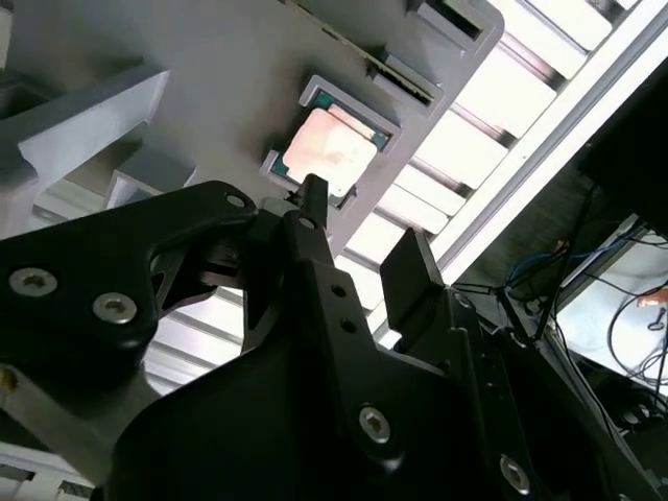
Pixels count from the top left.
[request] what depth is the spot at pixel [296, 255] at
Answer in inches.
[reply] 3.9
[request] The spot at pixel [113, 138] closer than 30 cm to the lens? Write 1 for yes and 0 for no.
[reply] 1
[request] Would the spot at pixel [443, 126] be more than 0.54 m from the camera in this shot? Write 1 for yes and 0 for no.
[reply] 0
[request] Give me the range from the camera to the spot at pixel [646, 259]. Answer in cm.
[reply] 113.5
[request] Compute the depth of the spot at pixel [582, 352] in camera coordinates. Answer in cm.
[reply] 134.2
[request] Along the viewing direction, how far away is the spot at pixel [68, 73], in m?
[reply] 0.223
